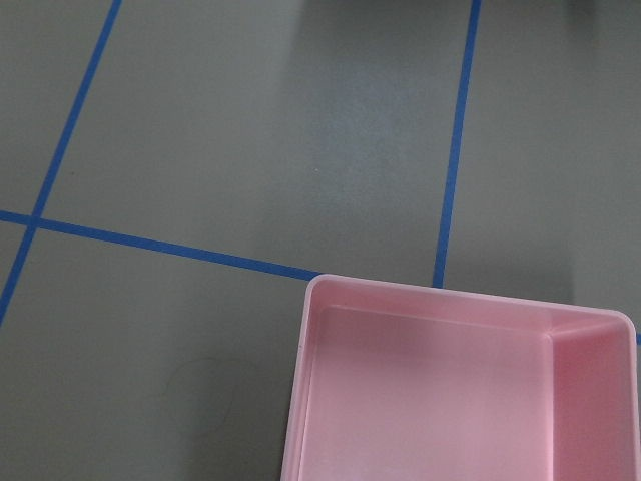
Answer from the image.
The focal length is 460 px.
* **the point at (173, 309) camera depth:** 442 mm
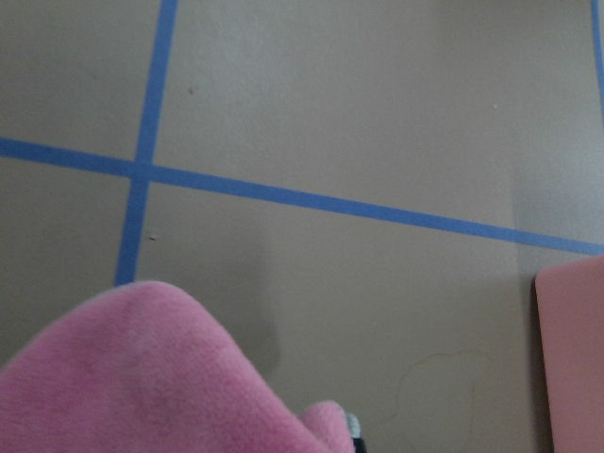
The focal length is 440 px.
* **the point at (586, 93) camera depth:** 411 mm
